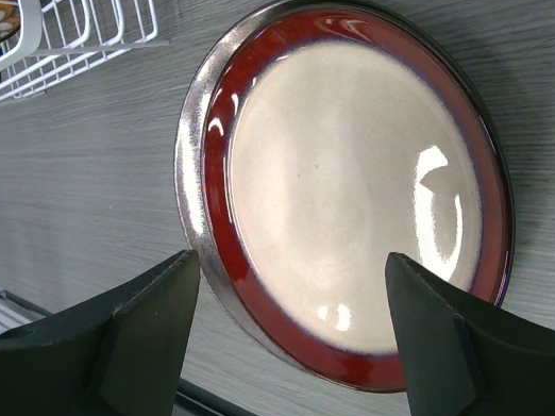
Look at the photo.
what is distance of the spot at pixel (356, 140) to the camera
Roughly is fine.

21 centimetres.

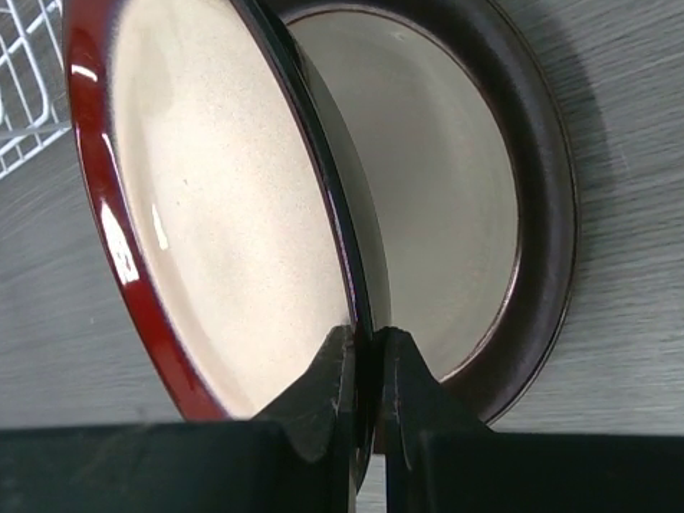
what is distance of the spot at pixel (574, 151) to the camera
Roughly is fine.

21 centimetres.

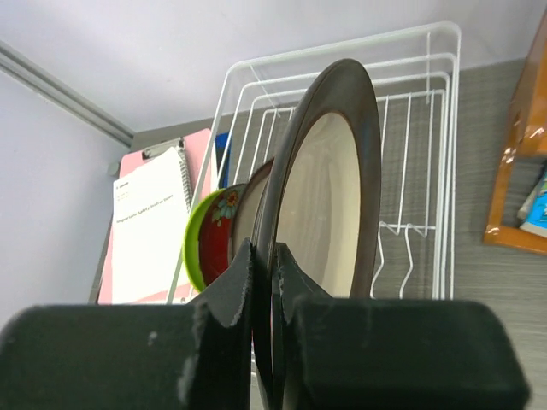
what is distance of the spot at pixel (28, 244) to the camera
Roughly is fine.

56 centimetres.

